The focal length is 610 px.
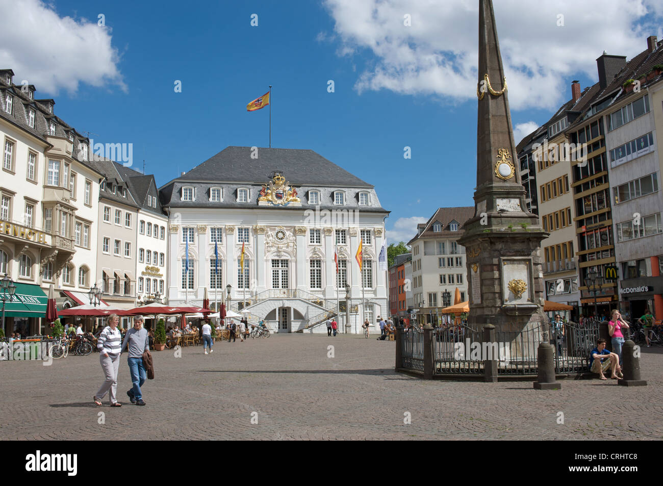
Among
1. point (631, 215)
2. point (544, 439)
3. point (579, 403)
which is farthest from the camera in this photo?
point (631, 215)

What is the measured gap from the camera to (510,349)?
14367mm

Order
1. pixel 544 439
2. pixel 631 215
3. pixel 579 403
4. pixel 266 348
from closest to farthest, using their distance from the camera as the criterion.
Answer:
1. pixel 544 439
2. pixel 579 403
3. pixel 266 348
4. pixel 631 215

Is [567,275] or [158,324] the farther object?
[567,275]

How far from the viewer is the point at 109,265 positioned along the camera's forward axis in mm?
48938

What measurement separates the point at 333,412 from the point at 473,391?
3.55 metres

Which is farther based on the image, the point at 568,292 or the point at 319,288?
the point at 319,288

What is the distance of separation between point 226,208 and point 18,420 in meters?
55.5

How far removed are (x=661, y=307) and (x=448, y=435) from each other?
3680cm

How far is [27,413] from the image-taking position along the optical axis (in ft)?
32.6

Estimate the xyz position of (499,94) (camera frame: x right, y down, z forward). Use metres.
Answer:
(4.52, -3.99, 16.28)

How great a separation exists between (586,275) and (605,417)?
43361 mm

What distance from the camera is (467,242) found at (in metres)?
16.2

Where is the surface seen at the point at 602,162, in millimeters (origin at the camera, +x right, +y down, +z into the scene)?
(20583, -6091, 46094)

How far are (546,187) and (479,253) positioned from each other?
141 ft

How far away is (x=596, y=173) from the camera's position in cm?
4656

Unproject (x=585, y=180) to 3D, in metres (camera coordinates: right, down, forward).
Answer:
(20.13, -4.98, 48.06)

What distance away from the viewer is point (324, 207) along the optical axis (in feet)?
215

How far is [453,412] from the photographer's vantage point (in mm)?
9438

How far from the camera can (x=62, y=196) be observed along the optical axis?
124 feet

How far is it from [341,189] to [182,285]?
65.2ft

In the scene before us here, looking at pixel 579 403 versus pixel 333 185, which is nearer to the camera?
pixel 579 403

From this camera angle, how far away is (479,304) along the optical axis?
15758mm
